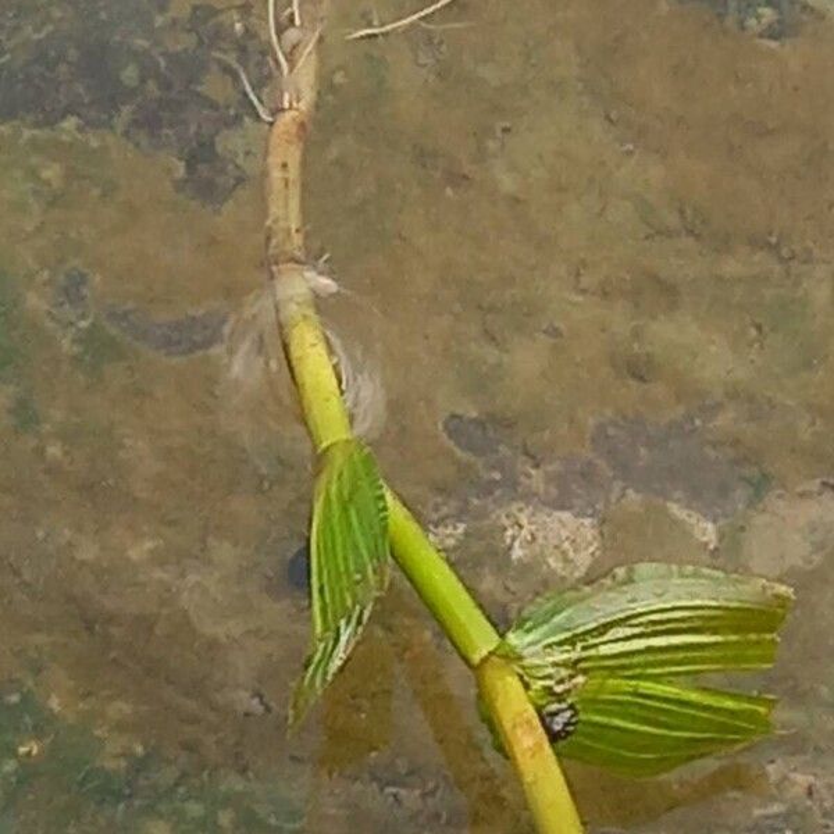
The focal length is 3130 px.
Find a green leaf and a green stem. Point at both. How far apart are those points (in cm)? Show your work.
Green leaf: at (638, 660), depth ≈ 37.4 cm
Green stem: at (439, 587), depth ≈ 37.1 cm
Difference across the image ≈ 2.5 cm
Depth difference = 37.4 - 37.1 = 0.3 cm
Total distance = sqrt(difference across the image^2 + depth difference^2) = sqrt(2.5^2 + 0.3^2) = 2.5 cm
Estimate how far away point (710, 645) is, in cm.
37.8
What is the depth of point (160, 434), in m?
0.43
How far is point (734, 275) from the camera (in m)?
0.44
